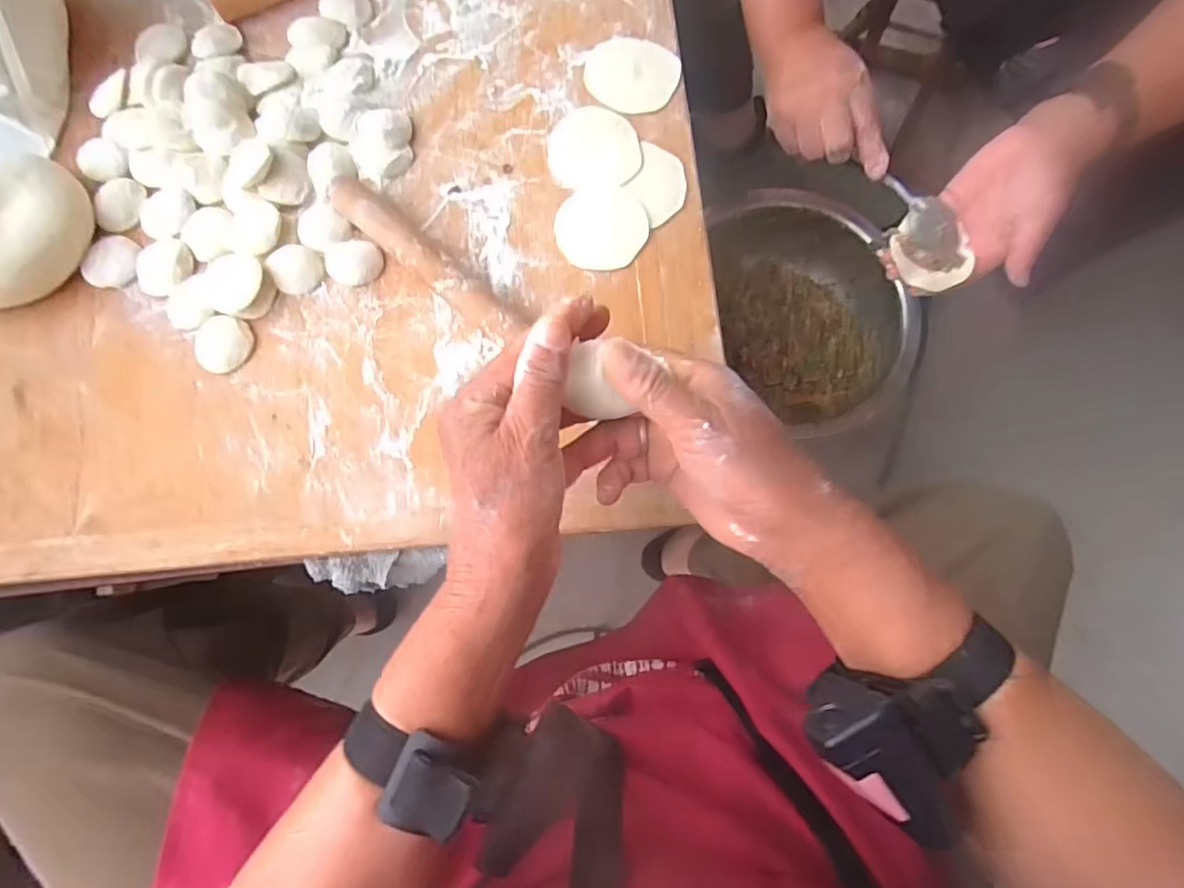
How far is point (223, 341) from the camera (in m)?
0.408
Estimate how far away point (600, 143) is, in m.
0.455
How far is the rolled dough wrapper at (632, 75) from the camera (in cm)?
47.5
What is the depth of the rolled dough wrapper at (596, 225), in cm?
44.0
